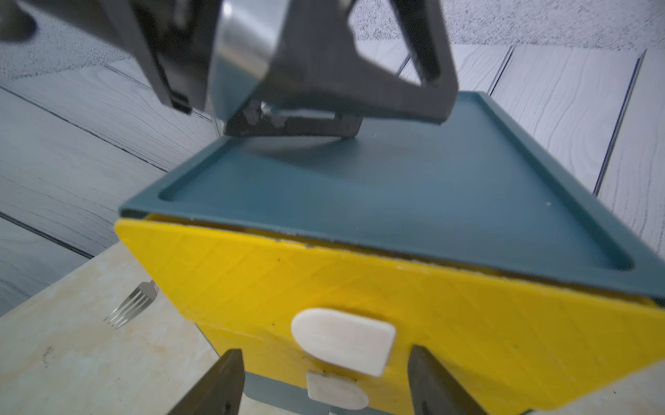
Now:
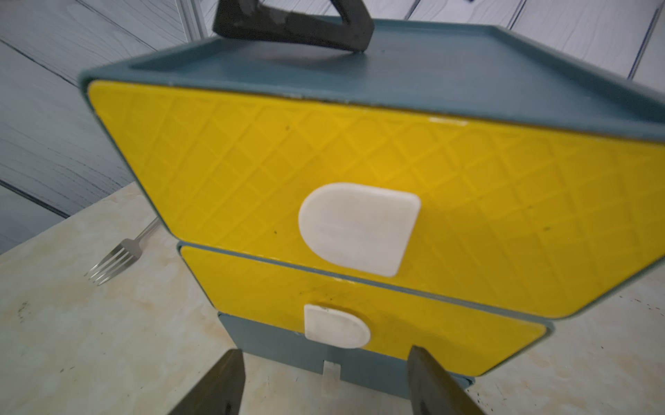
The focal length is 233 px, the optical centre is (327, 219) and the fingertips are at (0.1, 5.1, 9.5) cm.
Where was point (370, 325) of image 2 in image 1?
[367, 392]
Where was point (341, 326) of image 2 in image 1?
[341, 391]
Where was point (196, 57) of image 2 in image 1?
[211, 162]
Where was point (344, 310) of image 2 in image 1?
[343, 376]
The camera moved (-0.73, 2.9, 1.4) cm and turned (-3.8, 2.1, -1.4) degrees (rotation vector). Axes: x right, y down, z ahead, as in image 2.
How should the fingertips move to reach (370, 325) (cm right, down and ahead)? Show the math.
Same point in image 1: (367, 392)
Lens distortion: small, but non-square pixels can throw off triangulation
Depth by eye ≈ 13.4 cm
Right of the camera ≈ 2.4 cm
Down from the camera ≈ 5.7 cm
From the fingertips = (right, down, depth) - fingertips = (2.4, 5.7, 13.4) - (0.1, 5.1, 9.5) = (2.3, 0.6, 3.9) cm
Between the fingers? no
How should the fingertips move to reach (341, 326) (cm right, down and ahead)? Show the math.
Same point in image 1: (341, 391)
Lens distortion: small, but non-square pixels can throw off triangulation
Depth by eye ≈ 12.8 cm
Right of the camera ≈ 0.7 cm
Down from the camera ≈ 5.5 cm
From the fingertips = (right, down, depth) - fingertips = (0.7, 5.5, 12.8) - (0.1, 5.1, 9.5) = (0.6, 0.4, 3.3) cm
Between the fingers? no
